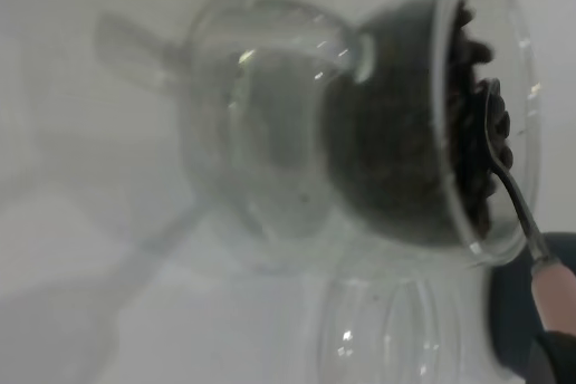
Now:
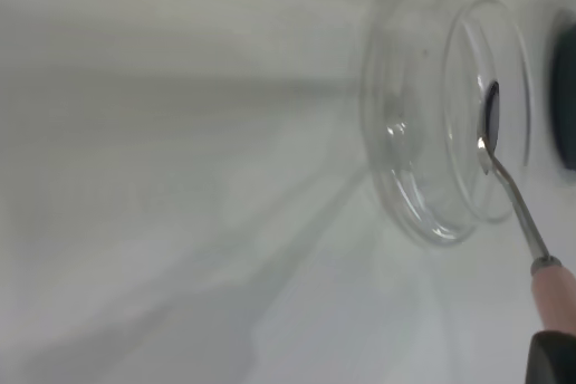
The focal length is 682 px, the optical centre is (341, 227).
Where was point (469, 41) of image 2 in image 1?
[410, 276]
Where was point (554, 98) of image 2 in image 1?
[488, 309]
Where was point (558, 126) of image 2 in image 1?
[492, 333]
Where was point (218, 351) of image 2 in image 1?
out of view
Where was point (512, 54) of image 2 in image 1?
[450, 277]
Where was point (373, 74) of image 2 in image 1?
[325, 320]
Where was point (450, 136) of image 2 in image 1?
[391, 358]
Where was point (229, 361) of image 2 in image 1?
out of view
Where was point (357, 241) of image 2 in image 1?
out of view
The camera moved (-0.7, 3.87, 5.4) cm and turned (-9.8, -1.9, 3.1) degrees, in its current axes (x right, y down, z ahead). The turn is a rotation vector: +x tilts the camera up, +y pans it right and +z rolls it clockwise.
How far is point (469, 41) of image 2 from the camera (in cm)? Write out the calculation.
Match in image 1: (410, 276)
Lens distortion: small
Without the rotation = (410, 276) rotated by (9.8, 1.9, -3.1) degrees = (433, 155)
Disparity in y = 155 - 41 = 114 px
Pixels from centre = 155 - 227 = -72 px
Depth = (focal length * move down - pixels from centre * move ahead) / disparity = (682 * 3.87 - (-72) * 5.4) / 114 = (2639.34 - (-388.8)) / 114 = 3028.14 / 114 = 26.6 cm
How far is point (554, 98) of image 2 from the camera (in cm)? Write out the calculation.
Match in image 1: (488, 309)
Lens distortion: small
Without the rotation = (488, 309) rotated by (9.8, 1.9, -3.1) degrees = (512, 183)
Disparity in y = 183 - 98 = 85 px
Pixels from centre = 183 - 227 = -44 px
Depth = (focal length * move down - pixels from centre * move ahead) / disparity = (682 * 3.87 - (-44) * 5.4) / 85 = (2639.34 - (-237.6)) / 85 = 2876.94 / 85 = 33.8 cm
